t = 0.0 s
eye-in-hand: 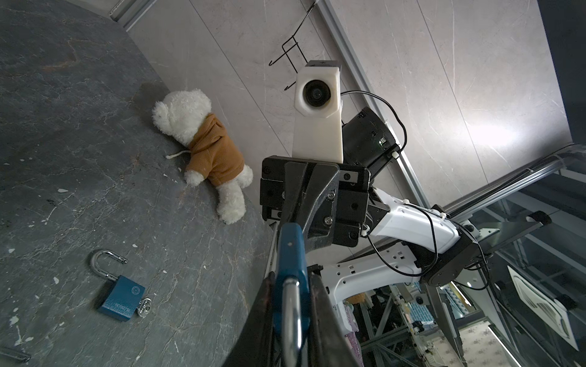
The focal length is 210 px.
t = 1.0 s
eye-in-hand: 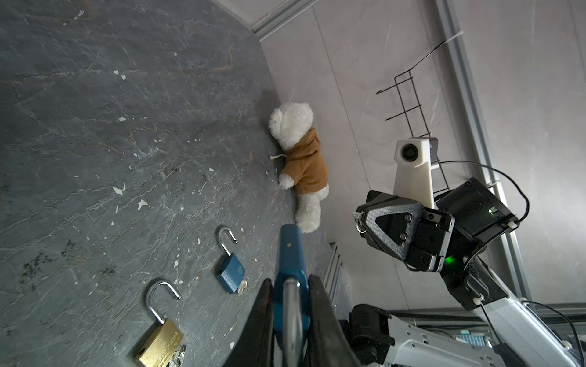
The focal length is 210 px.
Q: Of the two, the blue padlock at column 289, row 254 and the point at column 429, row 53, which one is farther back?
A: The point at column 429, row 53.
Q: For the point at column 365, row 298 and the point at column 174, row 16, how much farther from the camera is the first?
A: 426 millimeters.
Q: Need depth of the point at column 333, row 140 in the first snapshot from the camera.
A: 184 millimeters.
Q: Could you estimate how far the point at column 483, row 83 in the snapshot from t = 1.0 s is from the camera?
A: 518 millimeters.
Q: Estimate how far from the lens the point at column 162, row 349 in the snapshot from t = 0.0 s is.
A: 262 millimeters.
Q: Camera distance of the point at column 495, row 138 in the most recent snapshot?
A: 532 millimeters.
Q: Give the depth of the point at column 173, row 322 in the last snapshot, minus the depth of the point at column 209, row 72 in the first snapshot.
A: -416 millimeters.
